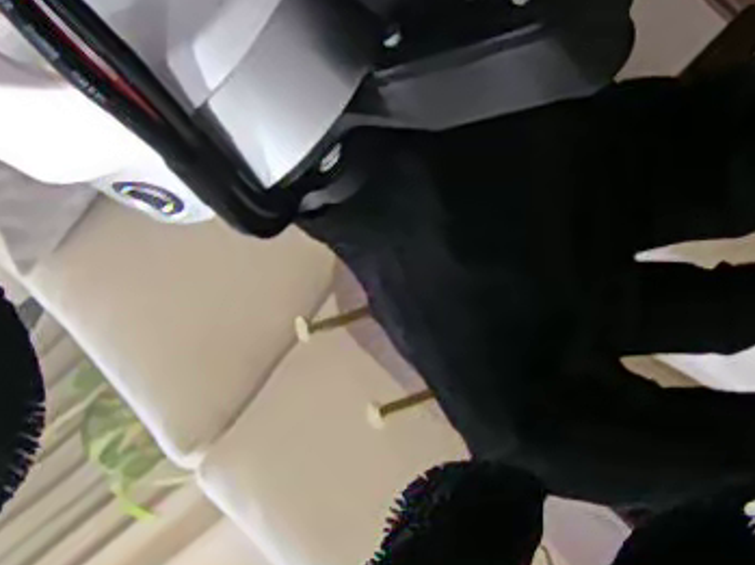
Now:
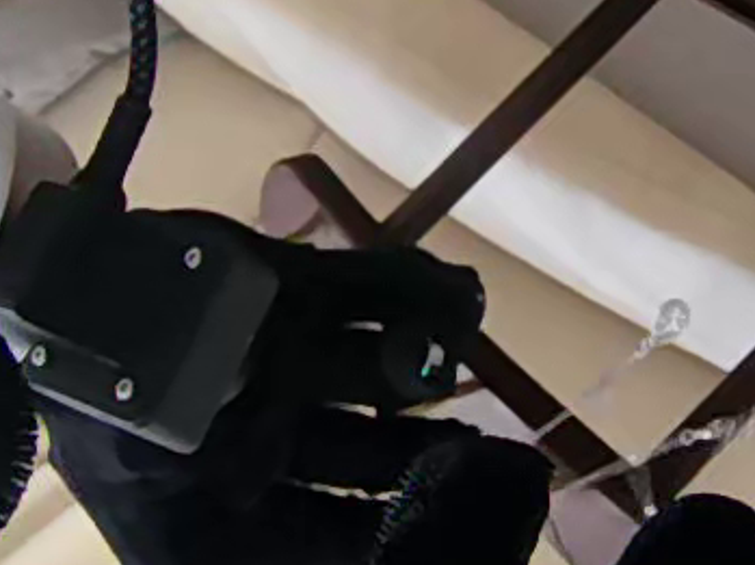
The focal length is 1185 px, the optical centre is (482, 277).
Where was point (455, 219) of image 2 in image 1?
hidden
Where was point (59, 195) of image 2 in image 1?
moved
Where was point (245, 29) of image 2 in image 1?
hidden
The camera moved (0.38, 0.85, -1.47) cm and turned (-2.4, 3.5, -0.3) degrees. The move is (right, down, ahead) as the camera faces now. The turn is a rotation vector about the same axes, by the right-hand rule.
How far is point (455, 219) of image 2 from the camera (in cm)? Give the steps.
Same point in image 1: hidden, so can't triangulate
Depth ≈ 63.8 cm
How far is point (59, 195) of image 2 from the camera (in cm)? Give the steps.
Same point in image 1: it moved, so can't triangulate
Depth ≈ 23.0 cm
